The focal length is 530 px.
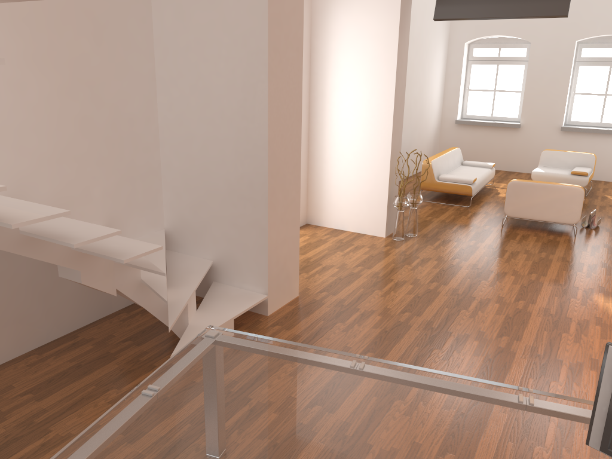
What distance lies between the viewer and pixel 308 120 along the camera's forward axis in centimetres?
669

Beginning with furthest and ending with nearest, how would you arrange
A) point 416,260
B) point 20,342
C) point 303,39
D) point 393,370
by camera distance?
1. point 303,39
2. point 416,260
3. point 20,342
4. point 393,370

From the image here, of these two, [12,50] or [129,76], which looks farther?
[129,76]

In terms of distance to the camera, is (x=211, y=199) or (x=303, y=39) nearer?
(x=211, y=199)

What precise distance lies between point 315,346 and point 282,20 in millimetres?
2563

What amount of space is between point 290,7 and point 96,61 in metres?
1.48

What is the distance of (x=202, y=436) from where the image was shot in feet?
5.99

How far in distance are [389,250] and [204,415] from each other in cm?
442

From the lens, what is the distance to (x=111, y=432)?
1838 mm

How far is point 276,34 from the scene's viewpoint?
3.87 metres

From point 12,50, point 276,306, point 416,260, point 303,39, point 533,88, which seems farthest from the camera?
point 533,88

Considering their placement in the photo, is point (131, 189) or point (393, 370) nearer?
point (393, 370)

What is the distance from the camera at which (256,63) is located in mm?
3883

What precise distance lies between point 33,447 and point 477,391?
232 centimetres

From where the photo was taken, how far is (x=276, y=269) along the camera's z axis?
441 cm

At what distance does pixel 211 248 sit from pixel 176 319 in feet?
3.65

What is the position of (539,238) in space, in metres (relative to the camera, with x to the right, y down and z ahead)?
(2.96, 0.11, 6.70)

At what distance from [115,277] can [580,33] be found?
10.1 metres

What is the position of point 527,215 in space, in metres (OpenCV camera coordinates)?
(2.89, -0.18, 6.91)

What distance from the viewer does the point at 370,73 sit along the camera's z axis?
617 centimetres

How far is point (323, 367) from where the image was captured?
2267mm

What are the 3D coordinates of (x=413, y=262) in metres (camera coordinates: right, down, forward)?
(1.17, 0.35, 5.75)

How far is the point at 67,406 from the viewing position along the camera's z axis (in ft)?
10.5
